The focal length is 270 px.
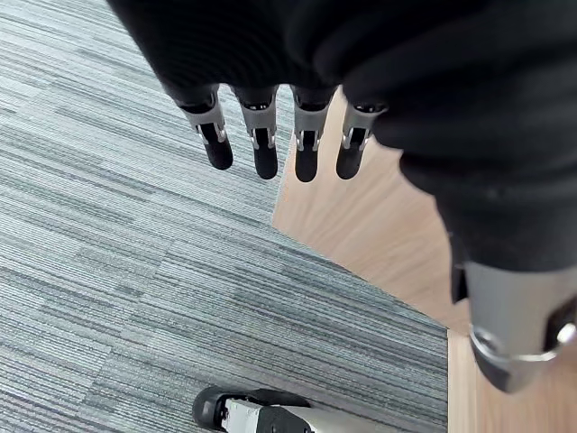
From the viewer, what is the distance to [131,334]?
46.3 centimetres

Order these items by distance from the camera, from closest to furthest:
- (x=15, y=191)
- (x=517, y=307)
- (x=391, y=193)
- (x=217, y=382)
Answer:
(x=517, y=307), (x=391, y=193), (x=217, y=382), (x=15, y=191)

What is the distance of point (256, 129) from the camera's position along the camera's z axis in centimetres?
14.5

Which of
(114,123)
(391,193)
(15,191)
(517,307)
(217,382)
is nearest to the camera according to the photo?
(517,307)

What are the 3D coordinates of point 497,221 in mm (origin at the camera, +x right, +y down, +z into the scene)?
(33, 0, 45)

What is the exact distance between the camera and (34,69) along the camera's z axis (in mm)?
708

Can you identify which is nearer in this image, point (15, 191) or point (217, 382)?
point (217, 382)

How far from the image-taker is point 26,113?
0.636m

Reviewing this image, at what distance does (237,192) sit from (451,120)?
63.0 centimetres

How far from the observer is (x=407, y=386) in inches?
20.23

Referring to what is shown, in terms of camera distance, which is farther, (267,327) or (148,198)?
(148,198)

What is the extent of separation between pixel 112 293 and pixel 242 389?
283mm

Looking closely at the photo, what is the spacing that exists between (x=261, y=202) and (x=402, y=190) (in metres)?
0.386

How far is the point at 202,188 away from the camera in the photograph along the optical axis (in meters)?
0.632

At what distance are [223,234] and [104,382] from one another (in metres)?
0.310

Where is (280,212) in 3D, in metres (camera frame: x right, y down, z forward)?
(-0.028, -0.021, 0.493)

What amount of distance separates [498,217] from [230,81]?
6.7 centimetres

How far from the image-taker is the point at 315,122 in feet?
0.437

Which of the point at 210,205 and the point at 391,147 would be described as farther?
the point at 210,205

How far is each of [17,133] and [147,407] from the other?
65.0 centimetres

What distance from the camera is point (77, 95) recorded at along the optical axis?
2.285 ft

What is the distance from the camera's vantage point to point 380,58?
4.6cm

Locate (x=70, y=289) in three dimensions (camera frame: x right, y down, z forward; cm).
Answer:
(-39.3, 11.3, 47.5)
